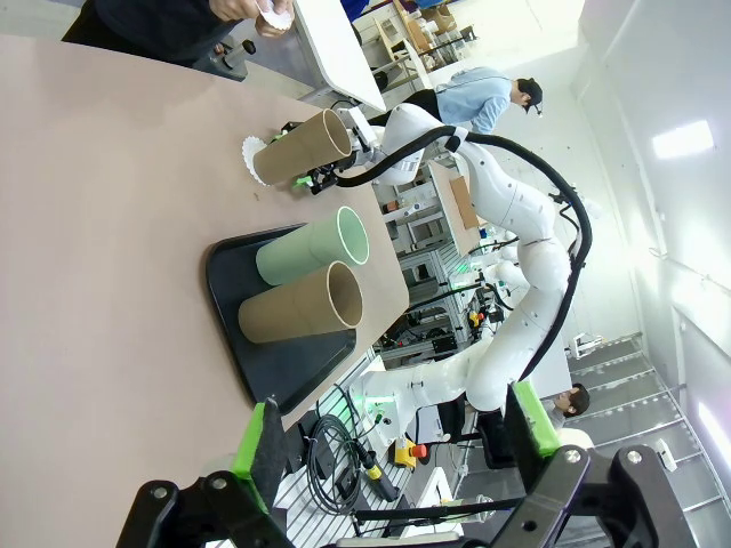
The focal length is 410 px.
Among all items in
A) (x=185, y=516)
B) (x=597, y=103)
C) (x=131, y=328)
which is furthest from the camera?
(x=597, y=103)

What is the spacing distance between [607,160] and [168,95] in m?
5.717

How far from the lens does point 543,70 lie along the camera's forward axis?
400.7cm

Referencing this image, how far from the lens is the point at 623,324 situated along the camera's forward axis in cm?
525.7

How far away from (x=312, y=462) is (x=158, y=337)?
1.658ft

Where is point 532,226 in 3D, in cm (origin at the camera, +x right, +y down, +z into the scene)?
(32.4, -10.1, 75.5)

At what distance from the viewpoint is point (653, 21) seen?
2400mm

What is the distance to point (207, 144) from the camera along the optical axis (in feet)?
1.920

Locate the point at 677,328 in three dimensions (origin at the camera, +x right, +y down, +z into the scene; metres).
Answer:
(3.566, 0.566, 3.750)

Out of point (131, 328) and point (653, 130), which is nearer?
point (131, 328)

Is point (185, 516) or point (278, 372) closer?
point (185, 516)

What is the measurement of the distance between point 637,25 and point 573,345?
3.055m

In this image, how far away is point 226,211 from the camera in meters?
0.595

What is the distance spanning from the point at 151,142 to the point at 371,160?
469mm

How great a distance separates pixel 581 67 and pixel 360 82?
13.806 ft

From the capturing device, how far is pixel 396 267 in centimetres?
117.9

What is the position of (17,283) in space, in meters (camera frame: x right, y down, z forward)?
(-0.324, 0.005, 0.287)

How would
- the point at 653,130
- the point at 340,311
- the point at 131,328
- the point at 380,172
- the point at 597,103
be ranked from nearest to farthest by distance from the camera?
the point at 131,328 < the point at 340,311 < the point at 380,172 < the point at 653,130 < the point at 597,103

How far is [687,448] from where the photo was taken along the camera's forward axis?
3.033m

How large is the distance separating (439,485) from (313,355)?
2.845 ft

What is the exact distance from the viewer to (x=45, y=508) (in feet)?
0.800

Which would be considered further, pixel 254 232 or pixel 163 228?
pixel 254 232

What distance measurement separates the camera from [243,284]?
0.590 meters
